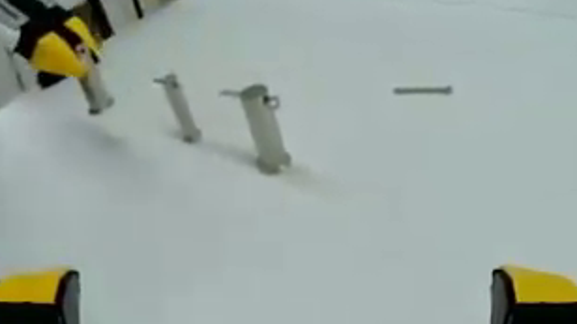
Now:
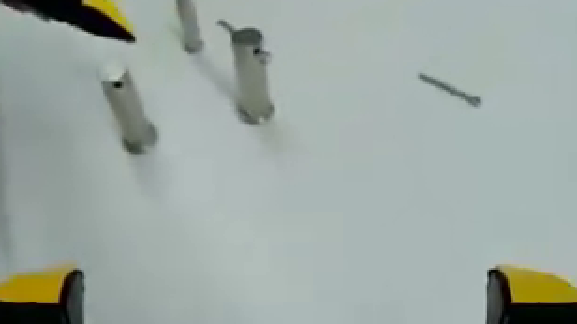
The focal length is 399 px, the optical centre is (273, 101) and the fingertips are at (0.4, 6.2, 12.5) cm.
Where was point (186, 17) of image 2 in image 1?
[180, 111]
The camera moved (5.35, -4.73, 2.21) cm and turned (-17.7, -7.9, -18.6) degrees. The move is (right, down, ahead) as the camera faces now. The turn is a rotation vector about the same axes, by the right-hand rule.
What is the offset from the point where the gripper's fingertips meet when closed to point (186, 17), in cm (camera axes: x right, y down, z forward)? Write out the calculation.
Same point in image 1: (180, 111)
Lens distortion: small
With the camera's turn undone = (180, 111) rotated by (17.7, 7.9, 18.6) degrees = (255, -35)
Disparity in x = 255 - 186 = 69 px
Pixels from centre = 255 - 273 = -18 px
Depth = (focal length * move right - pixels from centre * move ahead) / disparity = (399 * 5.35 - (-18) * 2.21) / 69 = (2134.65 - (-39.78)) / 69 = 2174.43 / 69 = 31.5 cm
Right of the camera ≈ -7.1 cm
Down from the camera ≈ -6.8 cm
From the fingertips = (right, down, depth) - fingertips = (-7.1, -6.8, 31.5) - (0.4, 6.2, 12.5) = (-7.5, -13.0, 19.0) cm
Is that point where the fingertips would close? no
